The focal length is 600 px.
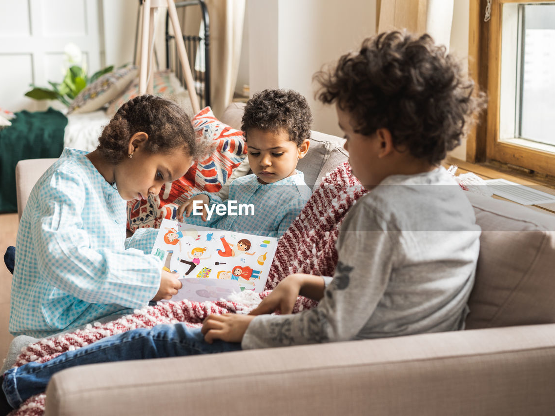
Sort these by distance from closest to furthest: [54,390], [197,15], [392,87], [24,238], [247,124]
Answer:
[54,390] < [392,87] < [24,238] < [247,124] < [197,15]

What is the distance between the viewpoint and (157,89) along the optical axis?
375 cm

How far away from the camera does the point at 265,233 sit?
1.68 m

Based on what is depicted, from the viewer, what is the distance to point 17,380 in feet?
3.34

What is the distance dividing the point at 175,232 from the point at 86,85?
3.35 meters

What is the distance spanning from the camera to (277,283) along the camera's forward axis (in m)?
1.42

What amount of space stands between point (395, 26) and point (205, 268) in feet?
4.12

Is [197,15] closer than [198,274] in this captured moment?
No

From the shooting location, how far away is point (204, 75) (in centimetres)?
395

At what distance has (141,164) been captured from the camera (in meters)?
1.33

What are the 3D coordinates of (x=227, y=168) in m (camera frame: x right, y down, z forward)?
(-0.18, -0.14, 2.12)

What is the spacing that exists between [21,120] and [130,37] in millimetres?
1615

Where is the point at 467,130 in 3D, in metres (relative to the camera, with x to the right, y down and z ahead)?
(0.31, -0.13, 0.99)

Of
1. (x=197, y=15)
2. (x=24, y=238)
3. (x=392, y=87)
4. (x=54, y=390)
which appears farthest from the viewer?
(x=197, y=15)

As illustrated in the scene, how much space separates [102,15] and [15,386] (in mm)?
4474

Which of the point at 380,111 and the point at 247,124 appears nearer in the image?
the point at 380,111

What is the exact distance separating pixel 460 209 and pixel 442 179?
56 millimetres

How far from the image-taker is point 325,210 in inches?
55.7

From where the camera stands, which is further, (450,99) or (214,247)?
(214,247)

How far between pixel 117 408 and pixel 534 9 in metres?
1.99

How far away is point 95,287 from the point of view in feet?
3.86

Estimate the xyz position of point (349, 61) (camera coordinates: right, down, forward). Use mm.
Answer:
(113, -230, 941)

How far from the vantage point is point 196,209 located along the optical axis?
187 centimetres
